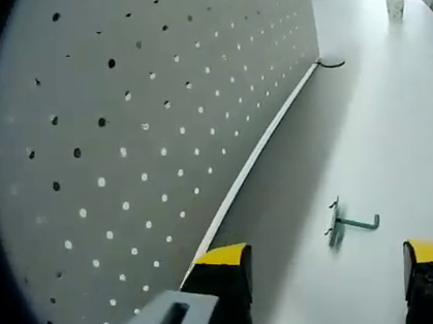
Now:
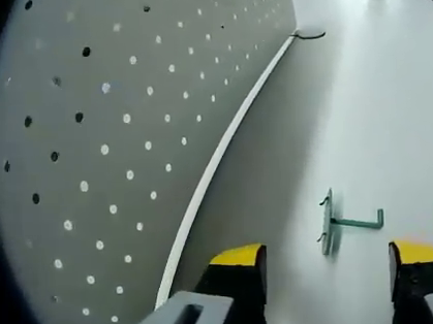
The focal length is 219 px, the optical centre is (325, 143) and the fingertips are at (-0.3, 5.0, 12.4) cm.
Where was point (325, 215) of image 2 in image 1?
[333, 216]
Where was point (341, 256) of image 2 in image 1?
[344, 252]
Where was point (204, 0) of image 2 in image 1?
[222, 22]
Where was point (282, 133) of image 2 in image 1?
[302, 151]
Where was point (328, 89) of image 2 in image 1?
[345, 113]
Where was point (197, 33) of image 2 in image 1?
[214, 53]
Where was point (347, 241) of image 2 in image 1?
[349, 239]
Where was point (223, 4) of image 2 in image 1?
[241, 26]
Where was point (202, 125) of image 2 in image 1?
[215, 138]
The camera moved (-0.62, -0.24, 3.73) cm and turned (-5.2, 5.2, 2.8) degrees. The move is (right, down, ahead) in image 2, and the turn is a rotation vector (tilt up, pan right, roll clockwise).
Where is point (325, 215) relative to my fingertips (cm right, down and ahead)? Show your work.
In image 1: (333, 216)
Lens distortion: too large to triangulate
Depth by eye ≈ 13.5 cm
Right of the camera ≈ 0.0 cm
Down from the camera ≈ 4.6 cm
From the fingertips = (right, down, depth) - fingertips = (0.0, 4.6, 13.5) - (-0.3, 5.0, 12.4) = (0.3, -0.4, 1.1) cm
Would the fingertips close on that exact spot? maybe
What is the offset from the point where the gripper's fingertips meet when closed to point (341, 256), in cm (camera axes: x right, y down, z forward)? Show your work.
In image 1: (344, 252)
Lens distortion: noticeable, but triangulation still works here
With the camera's turn undone = (344, 252) rotated by (5.2, -5.2, -2.8) degrees = (328, 227)
Shift in y = 227 - 256 = -29 px
Pixels from centre = 227 - 143 = 84 px
Depth = (focal length · move down - pixels from centre · move ahead) / shift = (219 · (-0.24) - 84 · 3.73) / (-29) = (-52.56 - 313.32) / (-29) = -365.88 / (-29) = 12.6 cm
Right of the camera ≈ 1.0 cm
Down from the camera ≈ 7.2 cm
From the fingertips = (right, down, depth) - fingertips = (1.0, 7.2, 12.6) - (-0.3, 5.0, 12.4) = (1.3, 2.2, 0.2) cm
Would the fingertips close on that exact spot? no
